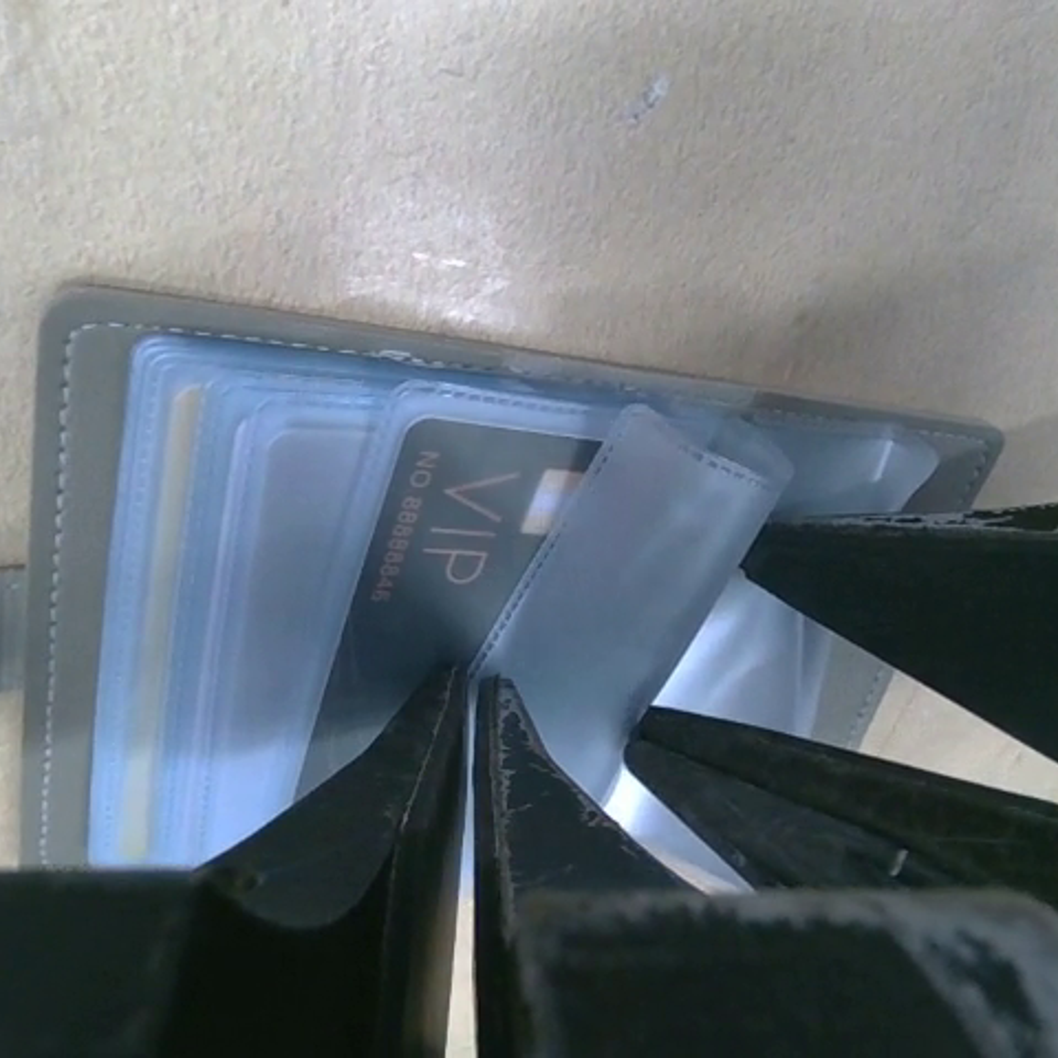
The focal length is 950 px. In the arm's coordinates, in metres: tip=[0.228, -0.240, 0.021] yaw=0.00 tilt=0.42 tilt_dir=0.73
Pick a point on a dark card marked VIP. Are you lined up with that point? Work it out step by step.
Dark card marked VIP: at (422, 552)
Where the gripper would land: (446, 637)
Offset right in the picture: about -0.005 m
Offset up in the picture: about 0.022 m
Picture right, in the arm's axes = (cos(yaw), sin(yaw)) = (cos(0.00), sin(0.00)) = (1.000, 0.000)
Picture up, in the arm's axes = (-sin(yaw), cos(yaw)) = (0.000, 1.000)
Move = offset right * picture right + offset up * picture up = -0.005 * (1.000, 0.000) + 0.022 * (0.000, 1.000) = (-0.005, 0.022) m
Goal = tip + move = (0.228, -0.240) + (-0.005, 0.022) = (0.223, -0.218) m
Length of the move = sqrt((-0.005)^2 + 0.022^2) = 0.023 m
Lined up (within 0.02 m)? 0.023 >= 0.02, so no
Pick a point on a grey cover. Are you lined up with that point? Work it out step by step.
Grey cover: at (67, 552)
Where the gripper would land: (446, 637)
Offset right in the picture: about -0.053 m
Offset up in the picture: about 0.029 m
Picture right, in the arm's axes = (cos(yaw), sin(yaw)) = (cos(0.00), sin(0.00)) = (1.000, 0.000)
Picture up, in the arm's axes = (-sin(yaw), cos(yaw)) = (0.000, 1.000)
Move = offset right * picture right + offset up * picture up = -0.053 * (1.000, 0.000) + 0.029 * (0.000, 1.000) = (-0.053, 0.029) m
Goal = tip + move = (0.228, -0.240) + (-0.053, 0.029) = (0.175, -0.211) m
Length of the move = sqrt((-0.053)^2 + 0.029^2) = 0.060 m
Lined up (within 0.02 m)? 0.060 >= 0.02, so no
